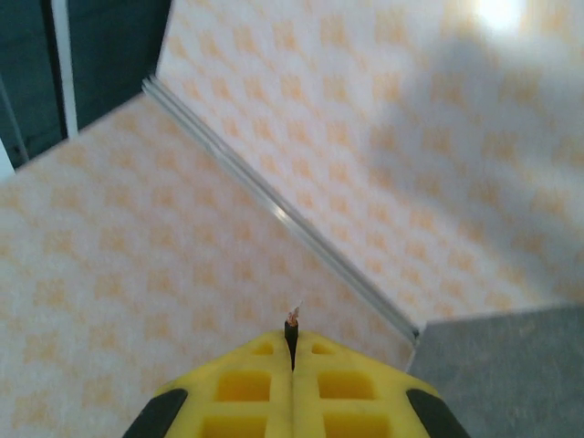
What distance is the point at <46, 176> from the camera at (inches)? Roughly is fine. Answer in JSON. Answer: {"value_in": 28}
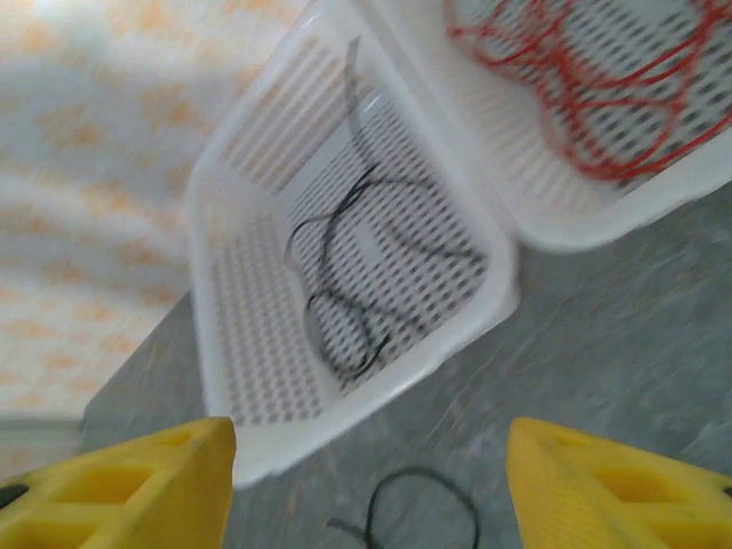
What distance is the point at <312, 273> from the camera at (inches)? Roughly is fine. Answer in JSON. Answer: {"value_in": 18}
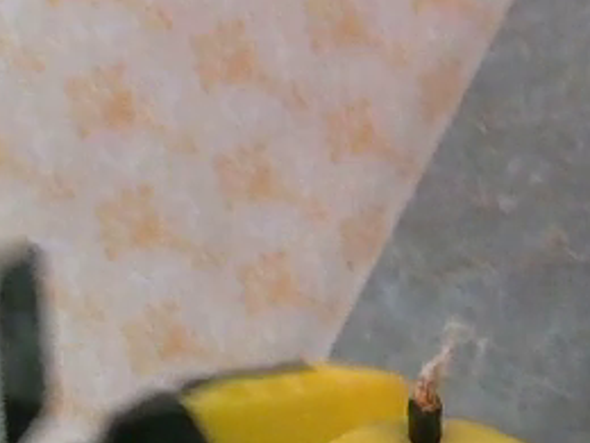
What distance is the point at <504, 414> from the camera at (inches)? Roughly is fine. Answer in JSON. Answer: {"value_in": 20}
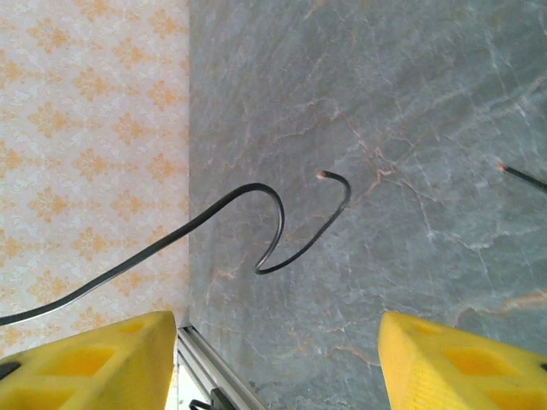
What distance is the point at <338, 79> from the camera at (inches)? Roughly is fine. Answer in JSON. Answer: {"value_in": 10}
